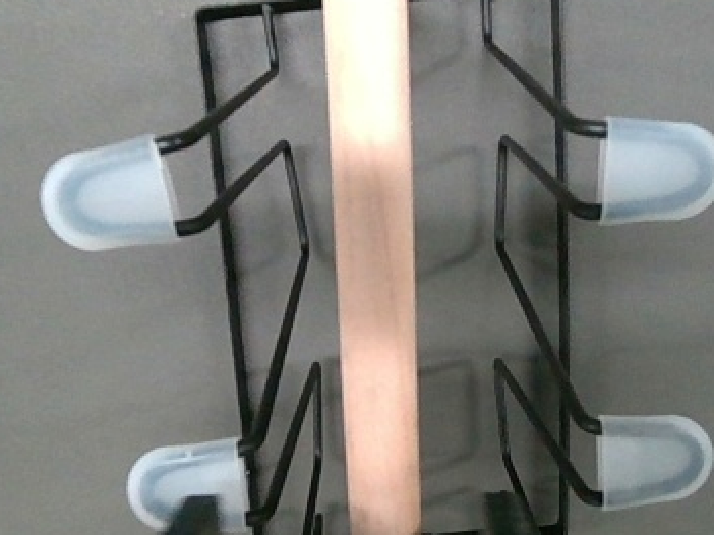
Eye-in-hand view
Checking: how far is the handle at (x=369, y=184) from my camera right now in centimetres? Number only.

13

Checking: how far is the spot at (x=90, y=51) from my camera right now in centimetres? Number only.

29

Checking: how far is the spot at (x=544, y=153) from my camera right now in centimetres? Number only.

30

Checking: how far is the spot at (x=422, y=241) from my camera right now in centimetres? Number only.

31

